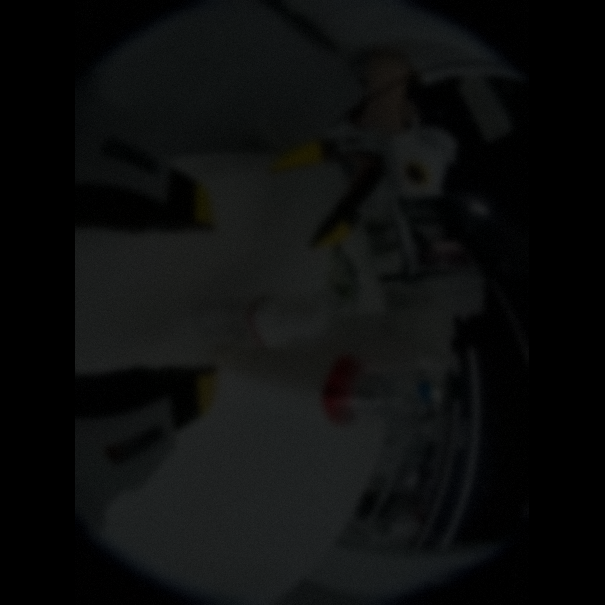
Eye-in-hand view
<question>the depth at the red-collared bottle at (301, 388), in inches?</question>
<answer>4.2</answer>
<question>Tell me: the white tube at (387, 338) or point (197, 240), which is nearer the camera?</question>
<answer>white tube at (387, 338)</answer>
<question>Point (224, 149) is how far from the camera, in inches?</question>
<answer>7.9</answer>
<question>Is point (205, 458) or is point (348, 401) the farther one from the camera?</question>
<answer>point (205, 458)</answer>
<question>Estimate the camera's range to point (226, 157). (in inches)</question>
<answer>7.6</answer>
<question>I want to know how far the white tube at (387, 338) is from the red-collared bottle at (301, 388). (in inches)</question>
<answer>2.6</answer>
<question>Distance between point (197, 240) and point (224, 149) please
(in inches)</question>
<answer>5.8</answer>
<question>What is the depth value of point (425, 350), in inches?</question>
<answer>4.2</answer>
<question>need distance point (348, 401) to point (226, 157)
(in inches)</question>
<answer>11.1</answer>
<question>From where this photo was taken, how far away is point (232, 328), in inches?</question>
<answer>4.9</answer>
